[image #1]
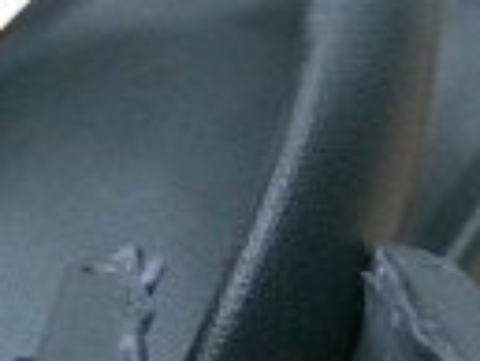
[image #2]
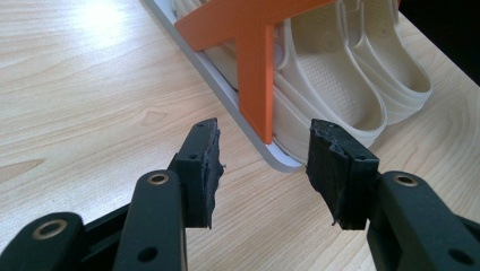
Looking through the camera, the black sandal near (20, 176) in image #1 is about 0.163 m away.
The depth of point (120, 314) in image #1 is 0.082 m.
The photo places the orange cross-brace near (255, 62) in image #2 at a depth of 0.174 m.
